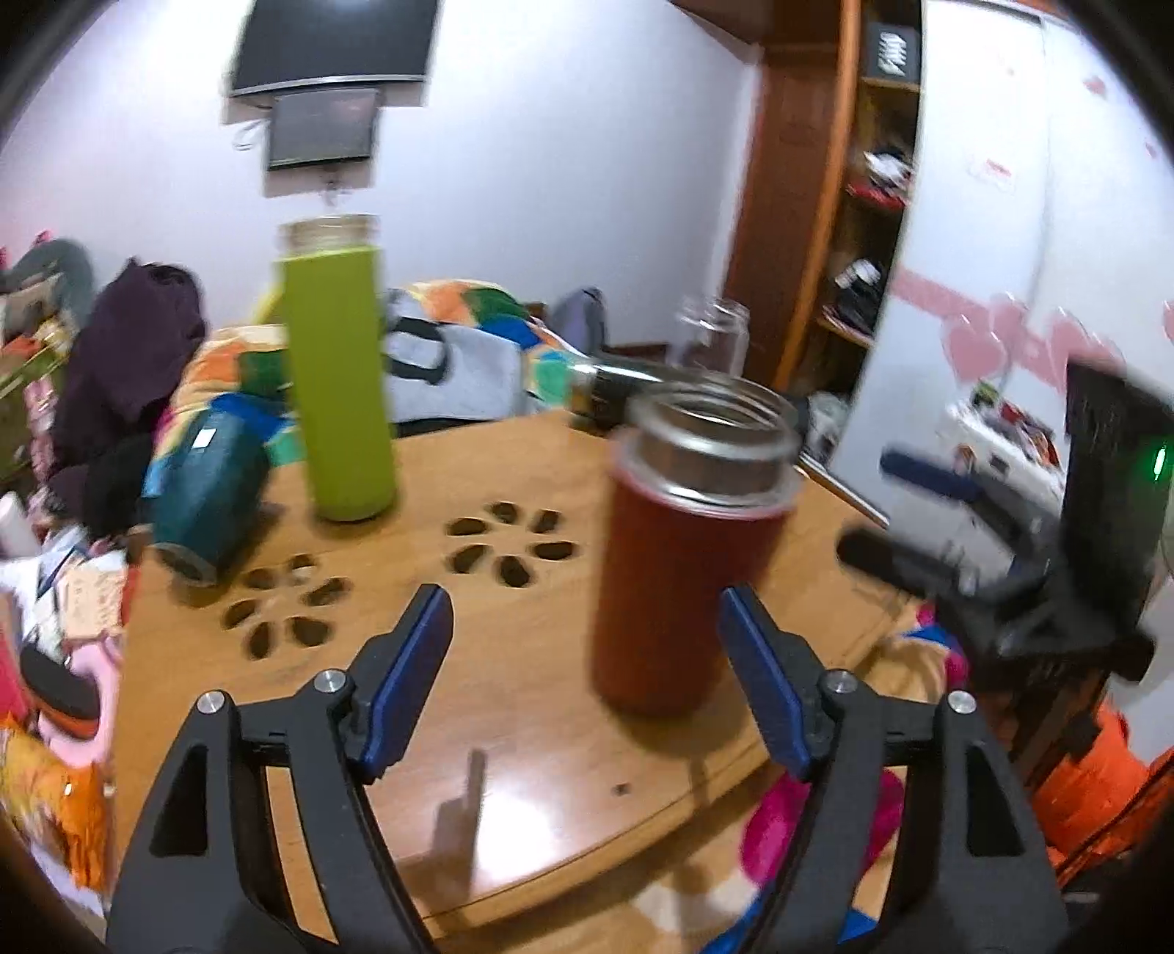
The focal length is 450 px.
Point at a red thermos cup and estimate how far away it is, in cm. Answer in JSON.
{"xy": [706, 481], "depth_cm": 11.2}
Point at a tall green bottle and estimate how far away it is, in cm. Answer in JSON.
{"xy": [332, 312], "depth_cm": 19.4}
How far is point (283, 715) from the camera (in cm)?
6.3
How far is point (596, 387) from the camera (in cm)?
36.9
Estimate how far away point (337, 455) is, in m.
0.23
